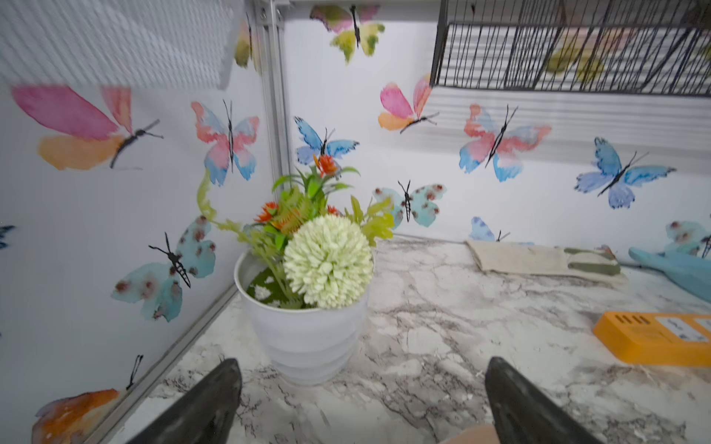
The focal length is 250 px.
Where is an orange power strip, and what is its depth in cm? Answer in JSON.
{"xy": [645, 338], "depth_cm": 28.4}
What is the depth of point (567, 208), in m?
0.48
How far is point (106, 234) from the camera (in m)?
0.26
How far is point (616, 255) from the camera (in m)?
0.49
